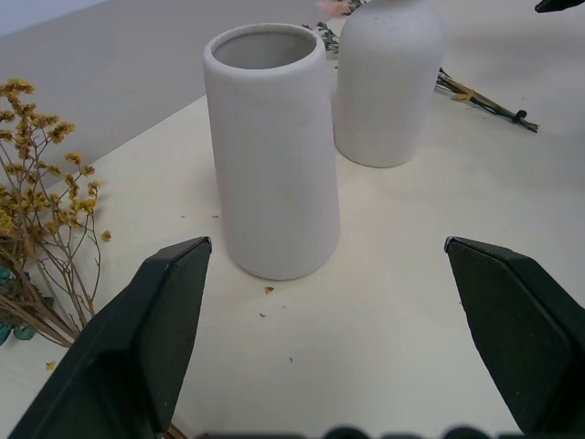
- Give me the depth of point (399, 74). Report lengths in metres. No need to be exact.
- Approx. 0.25 m
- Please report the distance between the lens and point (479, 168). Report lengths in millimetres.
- Approx. 304 mm
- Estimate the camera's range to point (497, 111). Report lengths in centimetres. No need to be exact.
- Approx. 35 cm
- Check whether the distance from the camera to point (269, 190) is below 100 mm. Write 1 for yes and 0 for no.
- 0
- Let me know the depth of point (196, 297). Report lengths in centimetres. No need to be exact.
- Approx. 9 cm
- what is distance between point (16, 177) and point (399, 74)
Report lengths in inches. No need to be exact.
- Approx. 11 in
